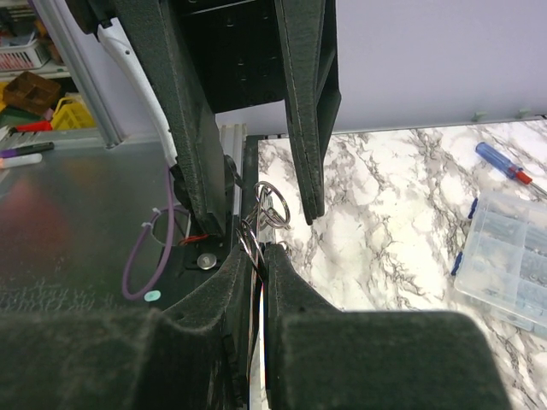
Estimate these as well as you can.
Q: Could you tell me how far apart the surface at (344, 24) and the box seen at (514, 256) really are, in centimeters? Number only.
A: 49.0
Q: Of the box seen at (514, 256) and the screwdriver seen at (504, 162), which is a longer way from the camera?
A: screwdriver
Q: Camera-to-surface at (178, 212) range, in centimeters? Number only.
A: 60.0
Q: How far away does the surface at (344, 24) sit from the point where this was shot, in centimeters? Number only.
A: 62.7
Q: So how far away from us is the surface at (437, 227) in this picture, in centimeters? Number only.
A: 53.7
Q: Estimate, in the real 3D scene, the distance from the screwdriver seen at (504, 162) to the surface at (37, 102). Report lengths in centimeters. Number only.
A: 222.6
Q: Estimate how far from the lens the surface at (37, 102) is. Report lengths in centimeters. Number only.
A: 186.3
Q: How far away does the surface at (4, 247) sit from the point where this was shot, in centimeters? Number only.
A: 56.9
